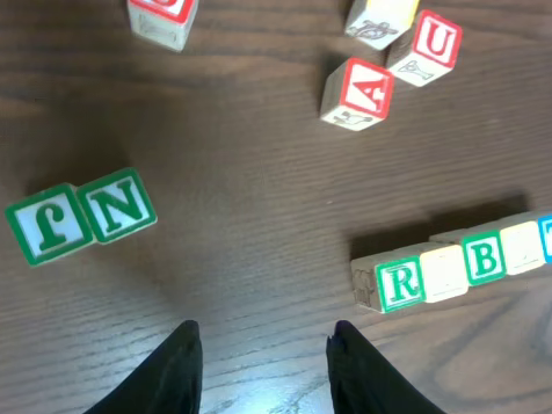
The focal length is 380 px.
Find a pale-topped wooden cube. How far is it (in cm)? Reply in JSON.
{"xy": [377, 24], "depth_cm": 22.6}
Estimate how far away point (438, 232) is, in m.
0.26
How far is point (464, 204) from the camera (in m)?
0.26
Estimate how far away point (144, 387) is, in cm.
6.2
